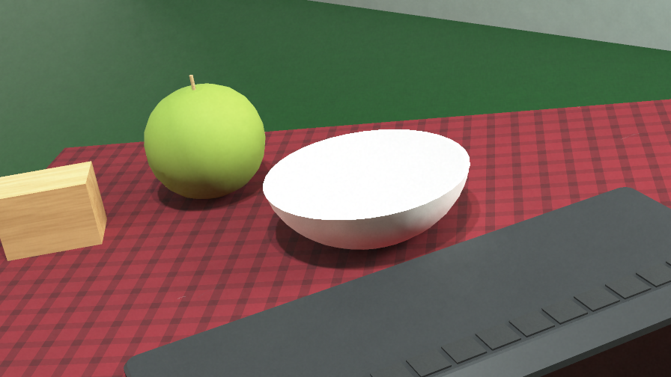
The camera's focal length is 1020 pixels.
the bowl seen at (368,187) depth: 26.6 inches
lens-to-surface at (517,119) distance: 30.0 inches
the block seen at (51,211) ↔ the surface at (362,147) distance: 8.1 inches
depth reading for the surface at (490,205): 25.4 inches
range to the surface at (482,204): 25.5 inches
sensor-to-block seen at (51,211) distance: 26.0 inches
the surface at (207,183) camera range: 26.8 inches
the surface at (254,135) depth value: 27.1 inches
